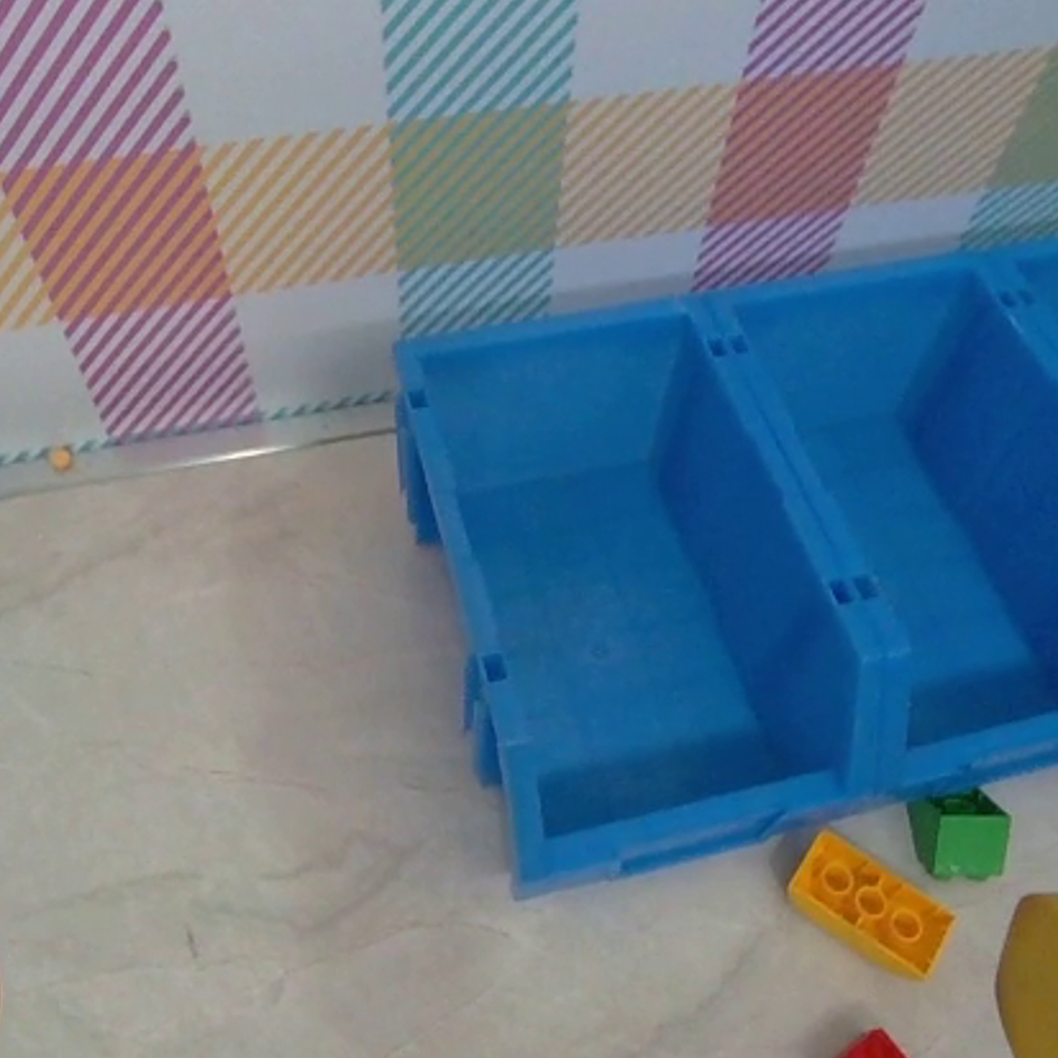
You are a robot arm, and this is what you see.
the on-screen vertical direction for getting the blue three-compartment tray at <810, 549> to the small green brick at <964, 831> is down
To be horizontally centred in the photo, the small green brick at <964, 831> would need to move left.
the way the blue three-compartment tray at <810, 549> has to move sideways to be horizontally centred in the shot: left.
